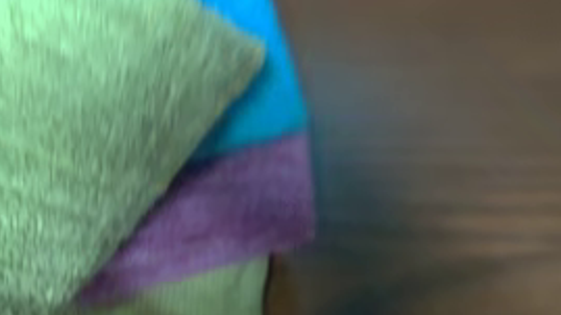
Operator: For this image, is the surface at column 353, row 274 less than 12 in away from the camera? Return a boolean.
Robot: True
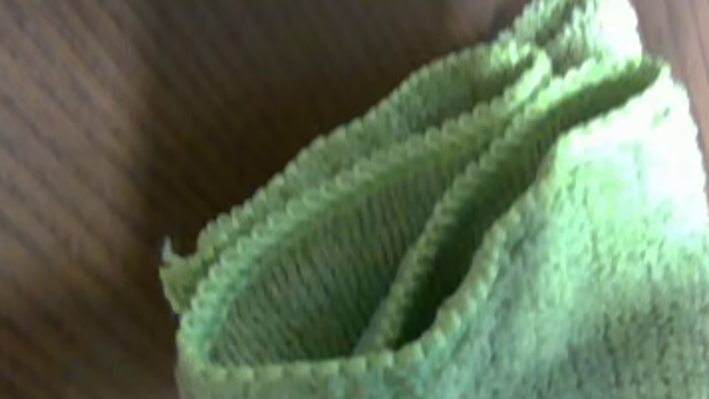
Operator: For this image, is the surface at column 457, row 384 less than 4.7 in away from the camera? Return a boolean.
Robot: True
